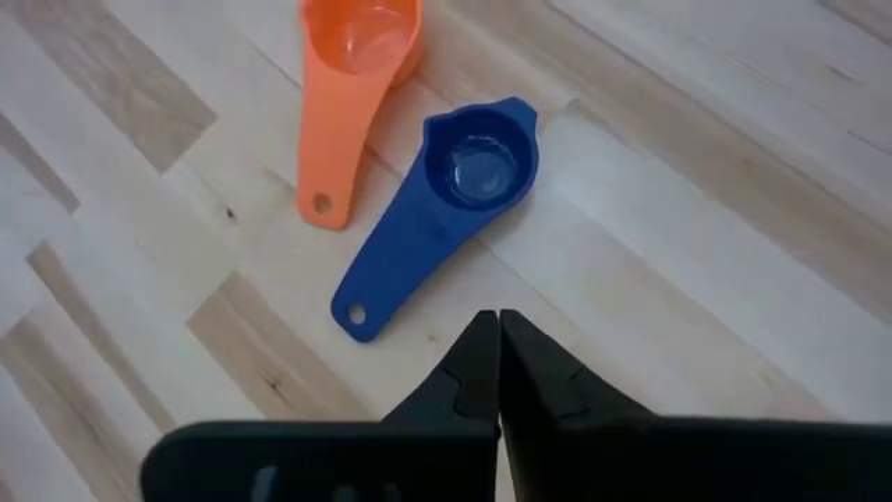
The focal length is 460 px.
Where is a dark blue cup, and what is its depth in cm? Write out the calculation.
Location: (445, 209)
Endpoints: (336, 289), (528, 106)
Apparent size = sqrt((528 - 336)^2 + (289 - 106)^2) = 265 px
Physical size: about 12.3 cm
Depth = focal length * physical size / apparent size = 460 * 12.3 / 265 = 21.4 cm
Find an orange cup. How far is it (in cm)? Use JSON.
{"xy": [353, 84], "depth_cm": 20.8}
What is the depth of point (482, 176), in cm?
22.2
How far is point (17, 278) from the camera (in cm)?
25.2
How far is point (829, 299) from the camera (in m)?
0.195
